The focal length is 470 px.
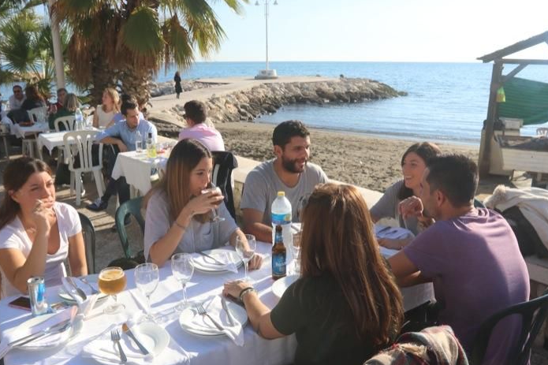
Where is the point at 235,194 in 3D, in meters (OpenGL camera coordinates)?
(-0.48, -0.15, -5.80)

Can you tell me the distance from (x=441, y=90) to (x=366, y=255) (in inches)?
2288

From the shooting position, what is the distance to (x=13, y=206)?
2537 millimetres

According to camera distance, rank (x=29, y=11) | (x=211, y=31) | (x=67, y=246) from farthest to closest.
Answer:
(x=29, y=11) → (x=211, y=31) → (x=67, y=246)

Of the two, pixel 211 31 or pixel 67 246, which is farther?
pixel 211 31

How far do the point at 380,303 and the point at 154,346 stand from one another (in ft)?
2.77

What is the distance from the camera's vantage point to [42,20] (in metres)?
14.2

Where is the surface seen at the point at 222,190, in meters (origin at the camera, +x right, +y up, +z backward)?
(-0.53, -0.08, -4.80)

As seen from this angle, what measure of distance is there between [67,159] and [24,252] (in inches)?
186

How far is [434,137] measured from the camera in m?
22.6

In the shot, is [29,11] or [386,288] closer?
[386,288]

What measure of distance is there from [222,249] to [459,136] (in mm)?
22488

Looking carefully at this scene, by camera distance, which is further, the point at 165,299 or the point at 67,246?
the point at 67,246

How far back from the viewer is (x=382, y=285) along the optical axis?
1.71 metres

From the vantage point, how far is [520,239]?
125 inches

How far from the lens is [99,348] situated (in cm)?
168

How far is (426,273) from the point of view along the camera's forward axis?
212 cm

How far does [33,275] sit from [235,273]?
1014 millimetres

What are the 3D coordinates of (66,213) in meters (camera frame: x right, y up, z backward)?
(-1.19, -0.18, -2.69)

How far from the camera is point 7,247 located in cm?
238

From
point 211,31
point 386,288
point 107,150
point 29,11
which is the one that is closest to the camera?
point 386,288

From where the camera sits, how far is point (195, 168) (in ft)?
9.02

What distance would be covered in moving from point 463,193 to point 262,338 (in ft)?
3.72
